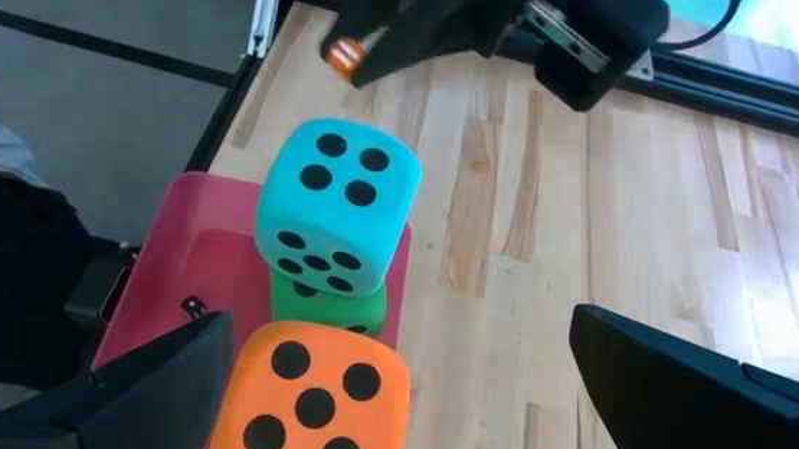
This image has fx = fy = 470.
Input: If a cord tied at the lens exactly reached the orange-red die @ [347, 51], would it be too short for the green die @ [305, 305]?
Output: yes
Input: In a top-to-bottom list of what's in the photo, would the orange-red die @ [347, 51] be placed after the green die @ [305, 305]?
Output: no
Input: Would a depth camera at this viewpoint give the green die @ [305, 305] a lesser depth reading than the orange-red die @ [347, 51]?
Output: no
